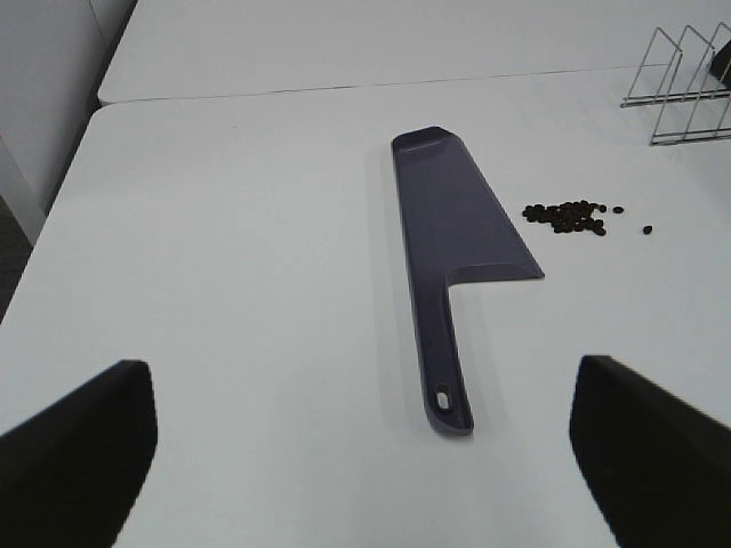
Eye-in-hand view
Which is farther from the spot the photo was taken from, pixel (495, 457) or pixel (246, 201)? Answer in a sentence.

That would be pixel (246, 201).

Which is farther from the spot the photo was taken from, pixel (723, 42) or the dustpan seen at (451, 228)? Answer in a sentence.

That would be pixel (723, 42).

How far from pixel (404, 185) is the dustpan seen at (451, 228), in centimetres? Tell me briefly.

Roughly 7.4 cm.

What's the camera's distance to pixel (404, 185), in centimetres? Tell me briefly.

Around 56.6 cm.

